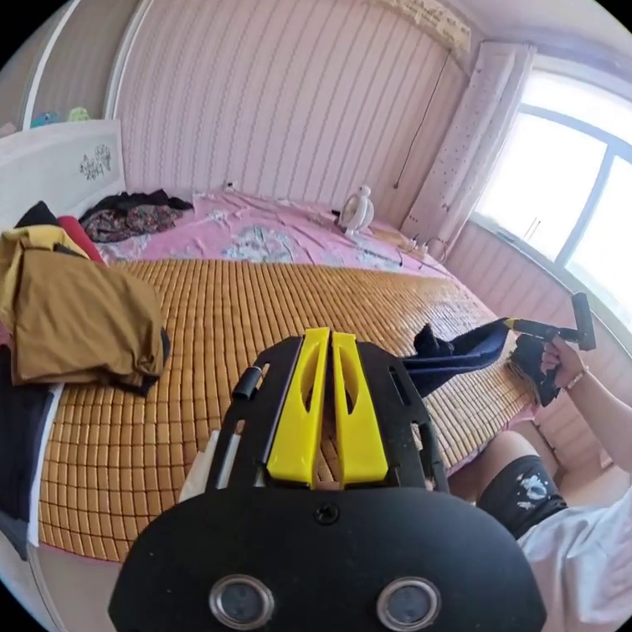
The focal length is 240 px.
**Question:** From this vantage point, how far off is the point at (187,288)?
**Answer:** 28.6 inches

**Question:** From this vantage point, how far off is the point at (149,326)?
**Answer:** 18.4 inches

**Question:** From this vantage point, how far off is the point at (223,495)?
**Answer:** 1.9 inches

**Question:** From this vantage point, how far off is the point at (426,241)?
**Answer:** 83.3 inches

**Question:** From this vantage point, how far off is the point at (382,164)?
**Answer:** 79.4 inches

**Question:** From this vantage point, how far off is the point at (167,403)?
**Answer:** 16.7 inches

